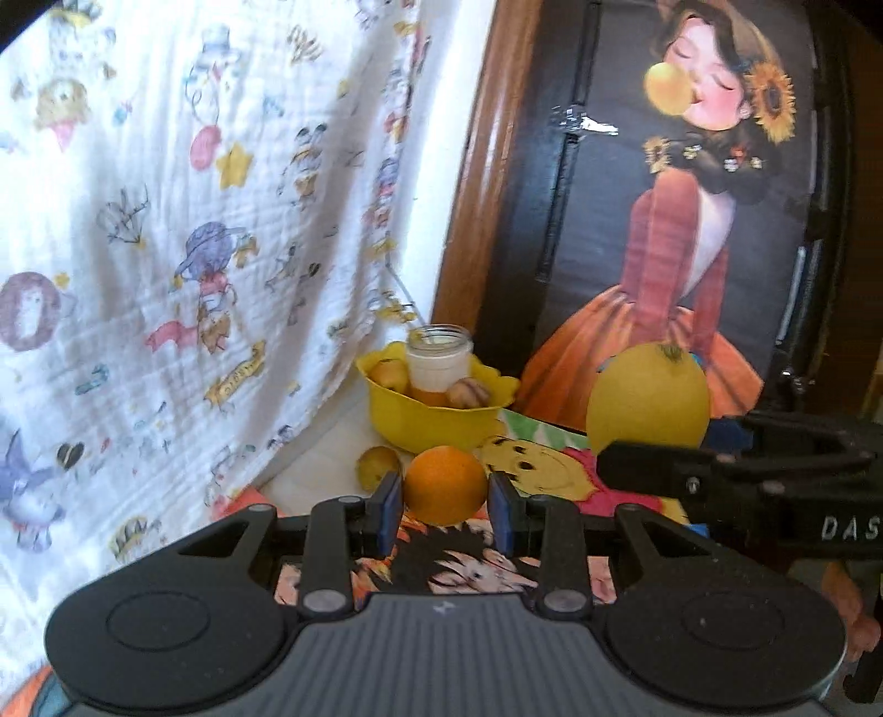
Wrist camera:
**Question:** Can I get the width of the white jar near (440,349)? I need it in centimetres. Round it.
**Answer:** 8 cm.

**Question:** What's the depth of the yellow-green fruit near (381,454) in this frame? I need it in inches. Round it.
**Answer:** 17 in.

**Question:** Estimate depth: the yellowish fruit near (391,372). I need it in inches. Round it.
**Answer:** 20 in.

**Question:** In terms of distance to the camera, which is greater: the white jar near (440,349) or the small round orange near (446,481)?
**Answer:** The white jar.

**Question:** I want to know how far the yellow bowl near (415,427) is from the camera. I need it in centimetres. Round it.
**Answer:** 48 cm.

